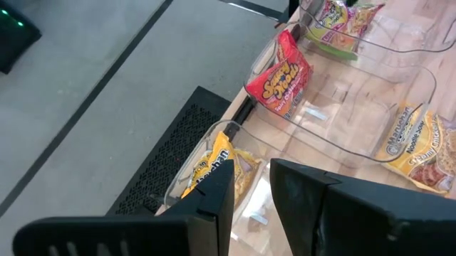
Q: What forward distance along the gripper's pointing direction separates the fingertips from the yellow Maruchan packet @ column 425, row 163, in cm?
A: 22.2
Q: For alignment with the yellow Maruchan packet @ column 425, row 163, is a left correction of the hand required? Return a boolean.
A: False
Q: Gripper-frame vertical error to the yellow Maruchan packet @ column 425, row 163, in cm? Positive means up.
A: -11.6
